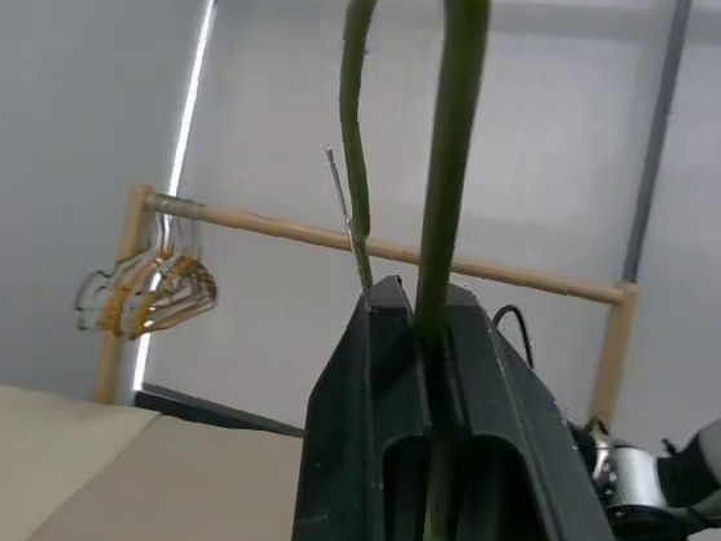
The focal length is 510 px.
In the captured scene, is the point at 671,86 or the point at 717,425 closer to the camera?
the point at 717,425

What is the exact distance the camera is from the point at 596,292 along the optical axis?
2.632 ft

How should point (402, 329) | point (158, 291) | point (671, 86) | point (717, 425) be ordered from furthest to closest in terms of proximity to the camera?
point (671, 86) > point (158, 291) > point (717, 425) > point (402, 329)

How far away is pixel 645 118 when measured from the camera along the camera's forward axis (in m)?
1.080

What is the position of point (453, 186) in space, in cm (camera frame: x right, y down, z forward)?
(1.1, -1.0, 6.2)

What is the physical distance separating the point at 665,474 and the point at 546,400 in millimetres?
399

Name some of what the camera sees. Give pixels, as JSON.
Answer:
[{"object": "olive wire hanger", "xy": [449, 150]}]

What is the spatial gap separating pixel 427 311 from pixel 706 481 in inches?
15.49

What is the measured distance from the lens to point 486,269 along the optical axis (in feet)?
2.683

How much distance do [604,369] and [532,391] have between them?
84.4 cm

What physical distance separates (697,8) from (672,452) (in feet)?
3.439

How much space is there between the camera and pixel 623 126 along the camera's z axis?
109.0 centimetres

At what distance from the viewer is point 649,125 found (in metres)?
1.078

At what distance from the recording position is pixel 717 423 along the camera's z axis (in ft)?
1.200

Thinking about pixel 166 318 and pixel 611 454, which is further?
pixel 166 318

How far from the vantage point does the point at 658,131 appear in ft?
3.500

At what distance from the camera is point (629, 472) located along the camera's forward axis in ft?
1.257

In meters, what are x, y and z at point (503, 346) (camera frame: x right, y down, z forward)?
(0.020, 0.011, 0.072)
